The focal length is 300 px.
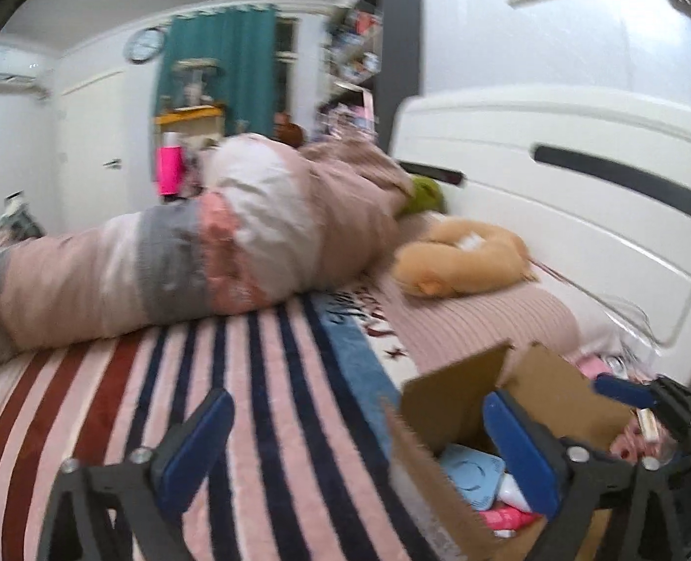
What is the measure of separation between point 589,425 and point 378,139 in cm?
151.3

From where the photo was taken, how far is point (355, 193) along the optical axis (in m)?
0.641

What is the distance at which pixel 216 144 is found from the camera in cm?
238.2

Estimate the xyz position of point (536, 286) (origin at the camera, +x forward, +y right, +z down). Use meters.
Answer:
(0.524, 0.384, 0.006)

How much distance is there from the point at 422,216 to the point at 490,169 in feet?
0.909

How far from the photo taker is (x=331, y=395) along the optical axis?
43.8 centimetres

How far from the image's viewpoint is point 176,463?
65 millimetres

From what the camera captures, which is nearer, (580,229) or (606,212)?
(606,212)

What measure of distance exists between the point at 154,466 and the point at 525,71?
123.0cm

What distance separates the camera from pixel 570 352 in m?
0.398

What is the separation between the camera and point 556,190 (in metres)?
0.602

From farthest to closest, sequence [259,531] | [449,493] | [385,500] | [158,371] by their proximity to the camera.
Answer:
1. [158,371]
2. [385,500]
3. [259,531]
4. [449,493]

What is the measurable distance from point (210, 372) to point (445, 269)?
46.0 cm

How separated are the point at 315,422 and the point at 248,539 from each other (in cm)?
19.5

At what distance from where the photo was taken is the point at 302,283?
2.237 ft

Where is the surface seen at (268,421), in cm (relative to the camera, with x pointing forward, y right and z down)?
(38.4, -11.2, 19.8)

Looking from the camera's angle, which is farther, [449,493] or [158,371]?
[158,371]

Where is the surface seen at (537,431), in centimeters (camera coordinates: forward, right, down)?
(7.3, 6.1, 4.7)

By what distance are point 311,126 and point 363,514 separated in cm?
305.1

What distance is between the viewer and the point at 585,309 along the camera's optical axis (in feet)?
1.429

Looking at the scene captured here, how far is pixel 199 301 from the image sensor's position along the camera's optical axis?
0.583 metres

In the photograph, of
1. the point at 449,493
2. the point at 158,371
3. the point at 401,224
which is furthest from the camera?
the point at 401,224

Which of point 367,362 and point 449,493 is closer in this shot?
point 449,493
